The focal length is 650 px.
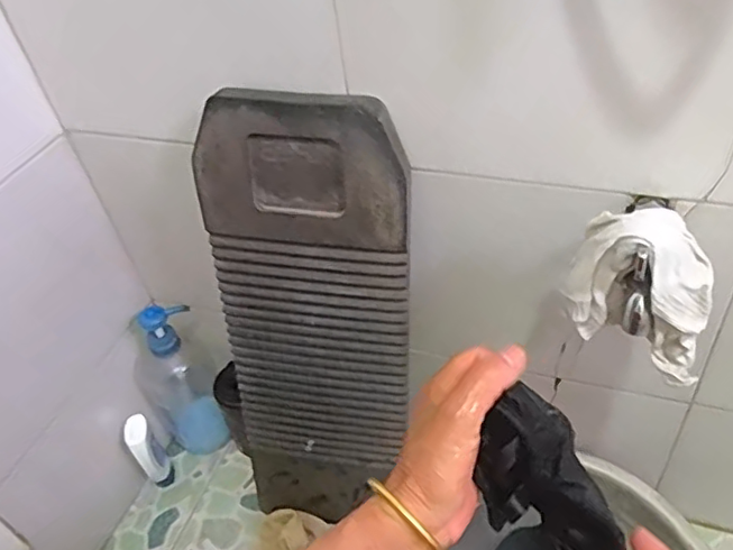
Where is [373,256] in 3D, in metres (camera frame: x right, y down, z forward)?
(0.006, -0.017, 0.585)

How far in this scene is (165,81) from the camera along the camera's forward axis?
0.816m

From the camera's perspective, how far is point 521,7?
17.75 inches

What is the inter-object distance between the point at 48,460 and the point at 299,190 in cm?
44.9

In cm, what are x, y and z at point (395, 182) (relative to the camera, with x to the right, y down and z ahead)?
(2.5, -7.7, 53.6)

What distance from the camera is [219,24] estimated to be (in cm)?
76.9

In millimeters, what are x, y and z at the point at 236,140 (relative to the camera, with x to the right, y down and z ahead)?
(-108, -112, 546)

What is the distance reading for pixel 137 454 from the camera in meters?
0.826

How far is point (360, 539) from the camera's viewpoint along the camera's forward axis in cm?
33.5

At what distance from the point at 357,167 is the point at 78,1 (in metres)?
0.369

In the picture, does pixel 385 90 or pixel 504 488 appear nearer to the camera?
pixel 504 488

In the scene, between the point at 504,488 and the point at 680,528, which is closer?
the point at 504,488

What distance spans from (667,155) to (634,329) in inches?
5.41

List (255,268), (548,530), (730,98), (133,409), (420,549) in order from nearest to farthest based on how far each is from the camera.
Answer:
(420,549)
(548,530)
(730,98)
(255,268)
(133,409)

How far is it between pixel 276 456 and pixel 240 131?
0.415m

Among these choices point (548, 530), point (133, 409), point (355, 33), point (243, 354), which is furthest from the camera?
point (133, 409)

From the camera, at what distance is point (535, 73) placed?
479 millimetres

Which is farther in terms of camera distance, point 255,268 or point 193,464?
point 193,464

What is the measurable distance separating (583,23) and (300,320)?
37.7 centimetres

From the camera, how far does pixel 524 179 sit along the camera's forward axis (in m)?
0.533

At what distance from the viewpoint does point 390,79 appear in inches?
20.12

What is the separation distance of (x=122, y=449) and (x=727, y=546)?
75.6cm

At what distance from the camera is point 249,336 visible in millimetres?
682
